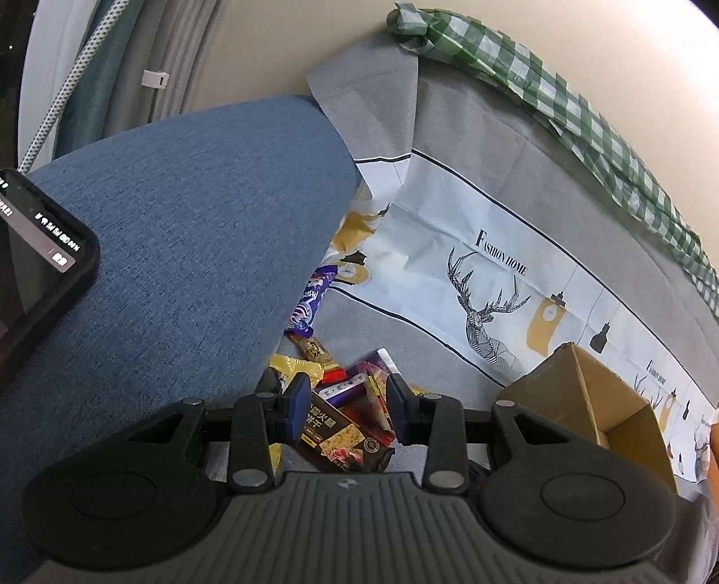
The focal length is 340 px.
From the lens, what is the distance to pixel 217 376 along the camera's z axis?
5.07 inches

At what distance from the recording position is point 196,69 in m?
0.591

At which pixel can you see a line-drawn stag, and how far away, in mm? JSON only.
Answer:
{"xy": [485, 309], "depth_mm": 546}

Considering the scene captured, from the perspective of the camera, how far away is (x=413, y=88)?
403 mm

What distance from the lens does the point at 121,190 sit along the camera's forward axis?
4.75 inches

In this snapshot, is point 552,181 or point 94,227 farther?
point 552,181

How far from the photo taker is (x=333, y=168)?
1.072 ft

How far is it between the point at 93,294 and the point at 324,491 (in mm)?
99

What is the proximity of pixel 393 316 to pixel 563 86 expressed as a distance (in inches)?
20.20

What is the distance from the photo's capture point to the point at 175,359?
0.109 m

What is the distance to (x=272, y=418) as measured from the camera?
9.9 cm

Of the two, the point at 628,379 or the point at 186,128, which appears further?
the point at 628,379

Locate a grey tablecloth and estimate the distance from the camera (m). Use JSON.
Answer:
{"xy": [450, 189], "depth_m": 0.479}

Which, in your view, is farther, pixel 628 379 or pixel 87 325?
pixel 628 379

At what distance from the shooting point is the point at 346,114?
0.404 meters

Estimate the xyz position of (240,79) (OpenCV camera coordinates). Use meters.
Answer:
(-0.253, -0.511, 0.618)

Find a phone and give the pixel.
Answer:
(35, 269)

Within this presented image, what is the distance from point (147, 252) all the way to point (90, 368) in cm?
5.5

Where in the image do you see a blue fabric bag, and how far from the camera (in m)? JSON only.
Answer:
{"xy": [179, 251], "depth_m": 0.130}

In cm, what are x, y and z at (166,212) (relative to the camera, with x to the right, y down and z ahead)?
(-8.5, -4.1, 13.4)

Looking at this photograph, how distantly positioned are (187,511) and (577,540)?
6.9cm

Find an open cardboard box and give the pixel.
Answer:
[597, 404]

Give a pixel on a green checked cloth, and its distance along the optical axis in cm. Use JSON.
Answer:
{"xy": [561, 103], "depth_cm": 40.3}
